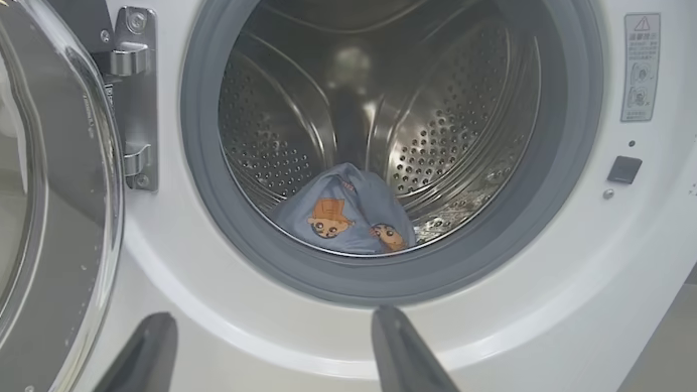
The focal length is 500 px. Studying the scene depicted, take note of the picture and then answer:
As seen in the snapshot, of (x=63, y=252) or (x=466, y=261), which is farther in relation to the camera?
(x=466, y=261)

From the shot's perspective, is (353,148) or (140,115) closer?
(140,115)

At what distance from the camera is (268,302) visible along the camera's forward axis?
1.452 ft

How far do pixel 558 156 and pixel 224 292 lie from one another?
300mm

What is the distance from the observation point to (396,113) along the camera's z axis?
720 mm

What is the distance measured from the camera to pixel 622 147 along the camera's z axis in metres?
0.407

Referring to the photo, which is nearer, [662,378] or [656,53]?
[656,53]

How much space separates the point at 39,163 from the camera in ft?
0.784

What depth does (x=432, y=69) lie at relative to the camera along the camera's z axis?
69.0cm

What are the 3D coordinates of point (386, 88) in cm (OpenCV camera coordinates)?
(5.1, -14.7, 70.3)

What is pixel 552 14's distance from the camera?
35.9 cm

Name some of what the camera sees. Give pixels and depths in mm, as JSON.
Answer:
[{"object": "white washing machine", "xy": [662, 217], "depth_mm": 415}]

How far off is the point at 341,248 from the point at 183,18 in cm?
27.4

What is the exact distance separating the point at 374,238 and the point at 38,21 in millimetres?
409

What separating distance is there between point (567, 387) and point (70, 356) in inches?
17.61

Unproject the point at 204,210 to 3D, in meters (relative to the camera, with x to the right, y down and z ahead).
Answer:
(-0.120, 0.012, 0.403)

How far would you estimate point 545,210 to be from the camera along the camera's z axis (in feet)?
1.390

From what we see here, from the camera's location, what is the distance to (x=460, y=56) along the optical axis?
2.239 ft
